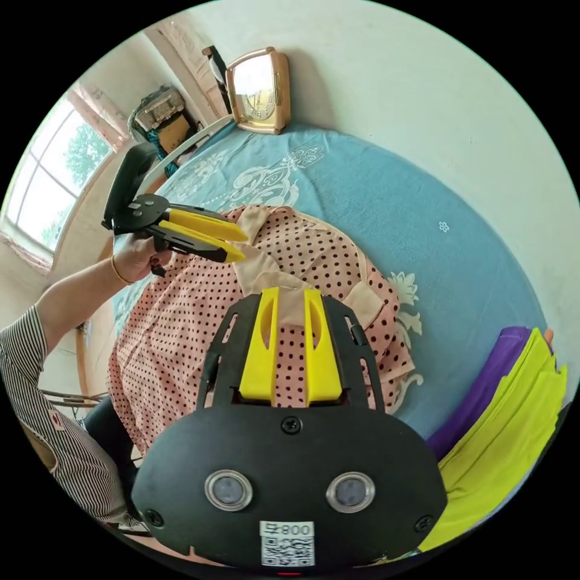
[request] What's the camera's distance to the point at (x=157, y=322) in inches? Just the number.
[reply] 14.7
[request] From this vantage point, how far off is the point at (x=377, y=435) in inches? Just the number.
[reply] 1.6
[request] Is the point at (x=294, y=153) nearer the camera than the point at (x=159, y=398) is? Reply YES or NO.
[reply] NO
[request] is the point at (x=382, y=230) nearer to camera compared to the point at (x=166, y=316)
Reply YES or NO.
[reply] YES
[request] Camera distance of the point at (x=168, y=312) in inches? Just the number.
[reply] 14.6
